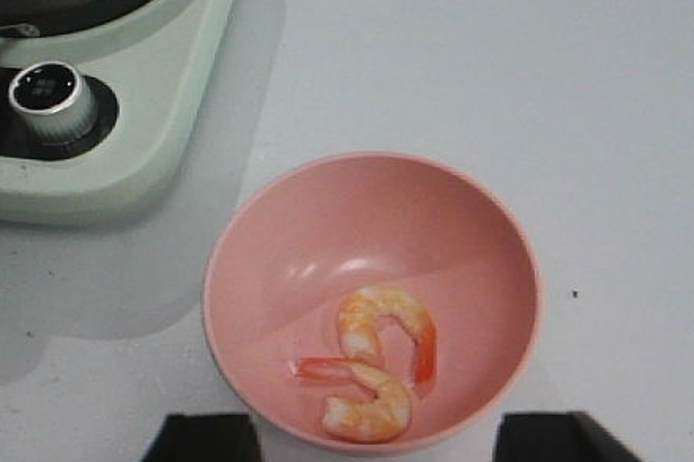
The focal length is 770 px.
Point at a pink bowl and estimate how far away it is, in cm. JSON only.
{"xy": [358, 218], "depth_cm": 35.5}
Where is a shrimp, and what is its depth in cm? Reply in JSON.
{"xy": [355, 421], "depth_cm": 31.5}
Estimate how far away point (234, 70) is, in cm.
44.9
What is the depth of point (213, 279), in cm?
30.9
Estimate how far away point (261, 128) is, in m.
0.43
